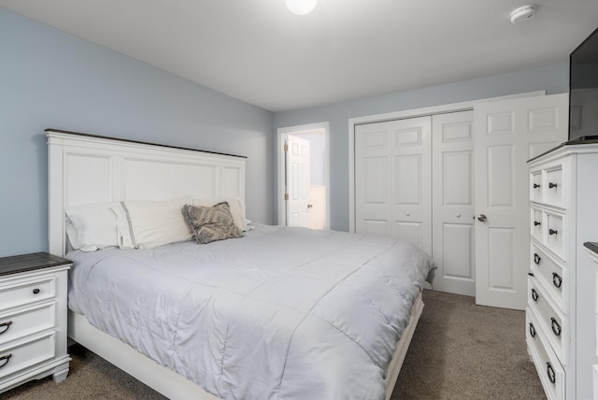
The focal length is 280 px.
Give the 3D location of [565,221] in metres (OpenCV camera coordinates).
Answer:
(1.12, 0.09, 1.20)

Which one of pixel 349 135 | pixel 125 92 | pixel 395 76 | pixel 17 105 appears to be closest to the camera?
pixel 17 105

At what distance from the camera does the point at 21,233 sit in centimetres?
197

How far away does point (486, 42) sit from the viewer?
2336mm

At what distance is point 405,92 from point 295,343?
337 cm

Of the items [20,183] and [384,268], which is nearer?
[384,268]

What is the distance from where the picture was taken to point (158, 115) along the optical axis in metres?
2.82

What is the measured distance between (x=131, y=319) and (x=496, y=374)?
2162 mm

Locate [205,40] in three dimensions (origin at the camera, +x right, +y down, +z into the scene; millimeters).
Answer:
(-756, -1282, 2291)

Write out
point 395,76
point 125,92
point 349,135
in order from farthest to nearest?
point 349,135 → point 395,76 → point 125,92

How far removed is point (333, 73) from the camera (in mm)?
2949

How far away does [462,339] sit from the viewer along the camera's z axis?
2203 millimetres

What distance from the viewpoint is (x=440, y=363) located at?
1897 mm

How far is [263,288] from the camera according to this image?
1235mm

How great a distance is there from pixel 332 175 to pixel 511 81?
86.5 inches

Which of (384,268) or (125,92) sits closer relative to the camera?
(384,268)

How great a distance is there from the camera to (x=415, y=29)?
2145 mm

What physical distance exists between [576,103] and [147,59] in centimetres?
333

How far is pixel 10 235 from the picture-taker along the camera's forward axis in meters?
1.92

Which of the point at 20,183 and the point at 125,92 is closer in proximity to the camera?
the point at 20,183

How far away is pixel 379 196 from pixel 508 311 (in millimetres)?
1768

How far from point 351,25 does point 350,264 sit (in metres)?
1.71

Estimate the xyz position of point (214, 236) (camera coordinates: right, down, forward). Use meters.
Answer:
(-0.73, 0.32, 2.44)
